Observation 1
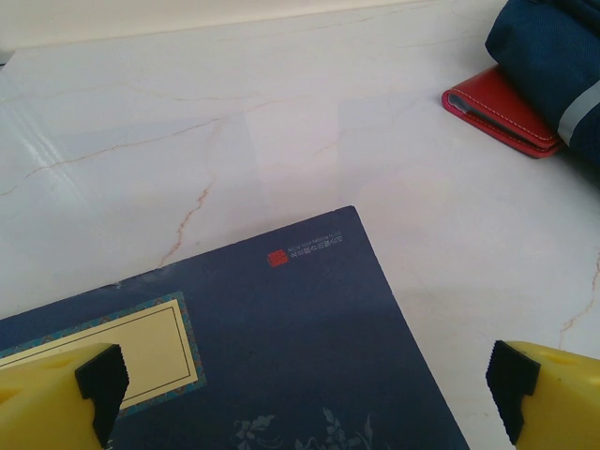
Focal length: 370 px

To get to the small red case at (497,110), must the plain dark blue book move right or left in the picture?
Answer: right
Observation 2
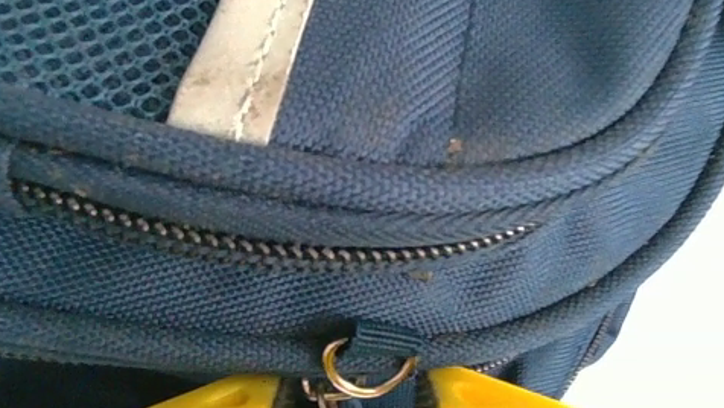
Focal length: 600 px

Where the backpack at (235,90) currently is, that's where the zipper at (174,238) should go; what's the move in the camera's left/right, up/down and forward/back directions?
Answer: right 0.6 cm, up 1.5 cm, forward 0.3 cm
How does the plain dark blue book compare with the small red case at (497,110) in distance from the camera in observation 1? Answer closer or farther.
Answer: closer
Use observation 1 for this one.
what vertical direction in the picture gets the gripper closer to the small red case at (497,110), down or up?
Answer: up
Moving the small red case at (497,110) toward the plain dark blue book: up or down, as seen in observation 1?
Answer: down
